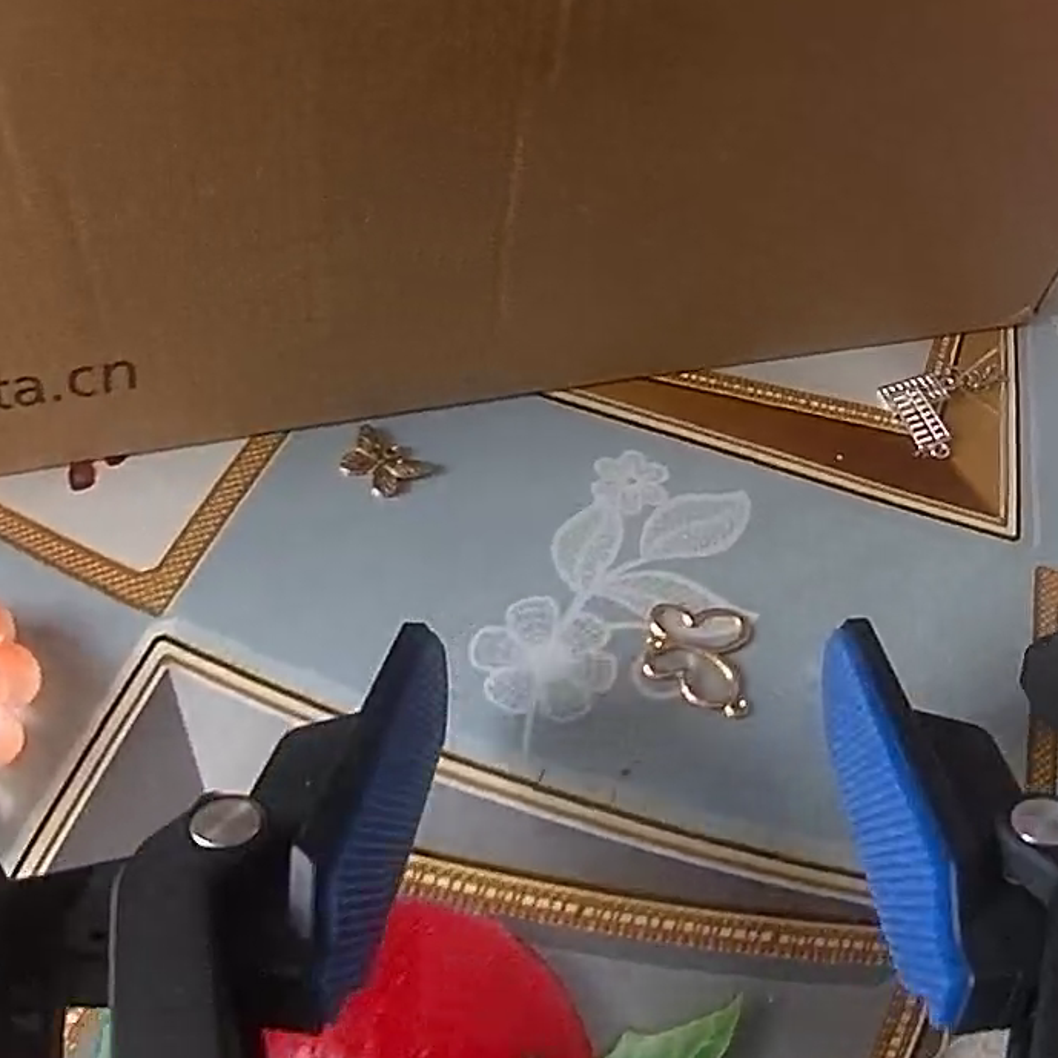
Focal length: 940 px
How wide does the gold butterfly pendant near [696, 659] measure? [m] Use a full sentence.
A grasp on the gold butterfly pendant near [696, 659] requires a jaw opening of about 0.015 m.
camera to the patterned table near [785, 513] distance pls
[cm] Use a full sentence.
From where the picture was taken, the patterned table near [785, 513] is about 17.0 cm away.
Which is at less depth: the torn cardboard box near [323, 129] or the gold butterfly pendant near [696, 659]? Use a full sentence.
Measured from the camera, the closer of the torn cardboard box near [323, 129] and the gold butterfly pendant near [696, 659] is the torn cardboard box.
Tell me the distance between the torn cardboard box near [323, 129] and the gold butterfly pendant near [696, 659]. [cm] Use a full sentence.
From the torn cardboard box near [323, 129] to the gold butterfly pendant near [696, 659] it is 9.8 cm.
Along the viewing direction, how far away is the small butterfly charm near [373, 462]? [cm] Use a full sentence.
Along the camera's viewing axis, the small butterfly charm near [373, 462] is 16.2 cm out.
